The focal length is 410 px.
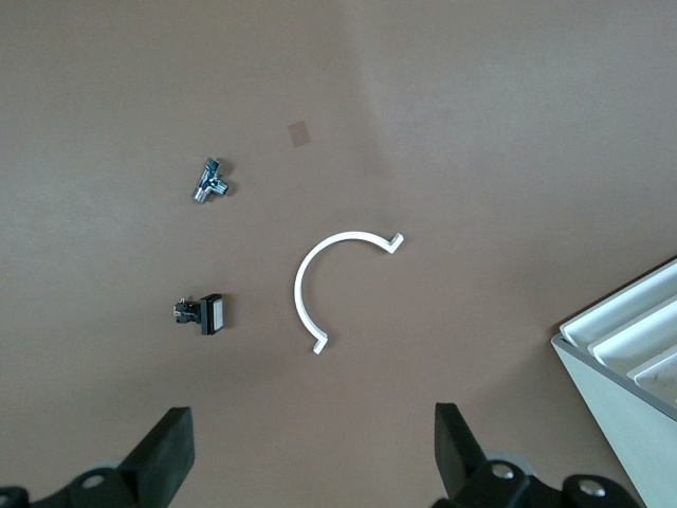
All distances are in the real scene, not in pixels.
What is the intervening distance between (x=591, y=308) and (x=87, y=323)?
715 millimetres

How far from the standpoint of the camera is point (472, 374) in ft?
1.951

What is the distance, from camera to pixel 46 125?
0.534 m

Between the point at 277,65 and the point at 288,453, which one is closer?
the point at 277,65

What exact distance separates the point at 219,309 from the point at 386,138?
1.058 feet

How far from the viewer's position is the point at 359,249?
1.857 feet

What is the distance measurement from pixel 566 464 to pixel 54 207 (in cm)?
82.5

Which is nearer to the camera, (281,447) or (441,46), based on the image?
(441,46)

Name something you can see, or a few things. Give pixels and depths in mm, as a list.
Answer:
- white curved strip [299,286]: 560 mm

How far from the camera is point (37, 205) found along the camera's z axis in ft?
1.797

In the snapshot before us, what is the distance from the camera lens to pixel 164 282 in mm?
566

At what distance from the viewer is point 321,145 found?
0.546 m

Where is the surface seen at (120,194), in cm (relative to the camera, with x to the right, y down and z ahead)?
(-29.9, -8.7, 54.9)

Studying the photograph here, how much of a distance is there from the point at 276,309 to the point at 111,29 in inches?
16.60

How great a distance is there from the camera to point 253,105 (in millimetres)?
537

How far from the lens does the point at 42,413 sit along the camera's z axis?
1.922 ft

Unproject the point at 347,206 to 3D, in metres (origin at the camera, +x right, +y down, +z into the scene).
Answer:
(0.008, -0.070, 0.558)
